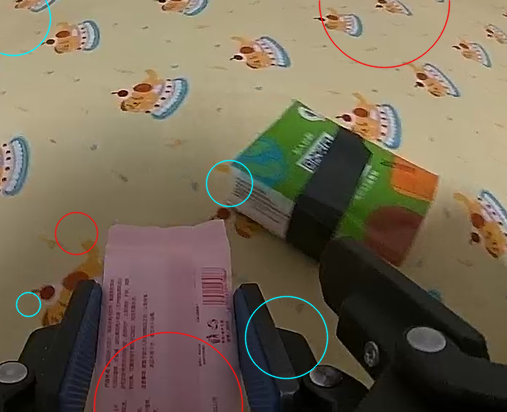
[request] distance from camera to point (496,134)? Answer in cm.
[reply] around 23.8cm
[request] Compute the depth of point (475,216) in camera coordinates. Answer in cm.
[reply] around 19.1cm
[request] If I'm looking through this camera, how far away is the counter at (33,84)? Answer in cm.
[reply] around 20.8cm
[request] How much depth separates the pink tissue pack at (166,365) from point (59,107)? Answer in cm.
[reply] around 9.0cm
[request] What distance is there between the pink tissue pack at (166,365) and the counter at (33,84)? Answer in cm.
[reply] around 17.7cm
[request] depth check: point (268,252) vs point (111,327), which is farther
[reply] point (268,252)
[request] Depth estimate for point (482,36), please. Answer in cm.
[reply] around 33.2cm
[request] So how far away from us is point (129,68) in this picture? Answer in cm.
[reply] around 22.6cm
